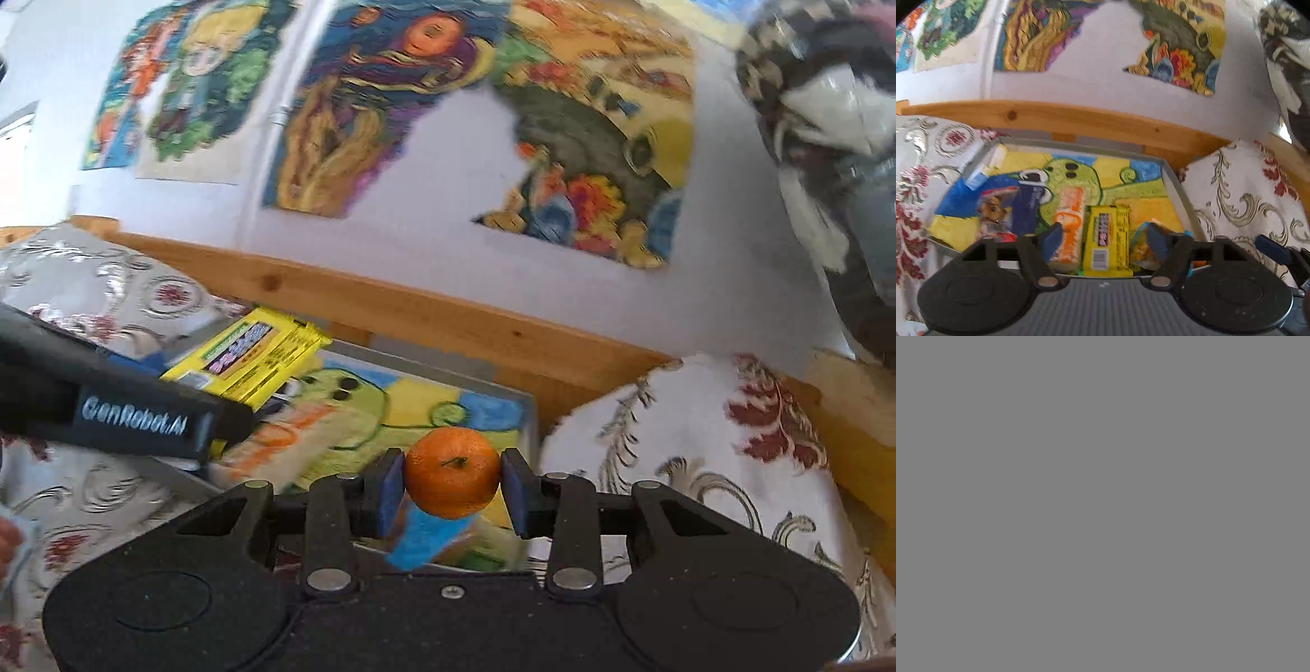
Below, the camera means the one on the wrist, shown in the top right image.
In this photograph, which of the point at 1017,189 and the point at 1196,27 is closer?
the point at 1017,189

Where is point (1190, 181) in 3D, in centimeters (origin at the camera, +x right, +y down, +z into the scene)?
(15.8, 0.3, 32.9)

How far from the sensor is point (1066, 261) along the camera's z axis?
0.580ft

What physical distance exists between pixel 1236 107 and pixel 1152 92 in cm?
26.4

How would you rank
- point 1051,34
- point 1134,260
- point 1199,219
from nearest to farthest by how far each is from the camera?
point 1134,260
point 1199,219
point 1051,34

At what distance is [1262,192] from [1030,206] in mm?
358

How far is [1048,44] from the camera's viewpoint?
32.5 centimetres

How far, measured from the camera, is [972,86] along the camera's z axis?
0.340m

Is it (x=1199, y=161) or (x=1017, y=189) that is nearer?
(x=1017, y=189)

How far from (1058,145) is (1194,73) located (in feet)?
1.192

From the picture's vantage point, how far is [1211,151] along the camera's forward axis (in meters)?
0.396

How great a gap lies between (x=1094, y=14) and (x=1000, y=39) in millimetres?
215

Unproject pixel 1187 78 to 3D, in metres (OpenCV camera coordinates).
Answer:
(0.198, -0.242, 0.384)

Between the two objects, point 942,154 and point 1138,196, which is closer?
point 942,154

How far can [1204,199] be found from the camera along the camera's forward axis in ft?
0.938

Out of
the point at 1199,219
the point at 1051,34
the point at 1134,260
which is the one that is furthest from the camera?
the point at 1051,34

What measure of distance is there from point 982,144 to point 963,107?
0.375 ft

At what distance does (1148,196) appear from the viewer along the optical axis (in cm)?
33.9

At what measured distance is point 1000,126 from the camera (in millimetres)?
335

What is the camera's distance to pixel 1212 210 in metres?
0.273

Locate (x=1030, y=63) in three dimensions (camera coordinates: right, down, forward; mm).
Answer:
(-161, -253, 341)

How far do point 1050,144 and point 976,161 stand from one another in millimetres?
149

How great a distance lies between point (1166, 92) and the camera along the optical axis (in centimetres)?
40.0
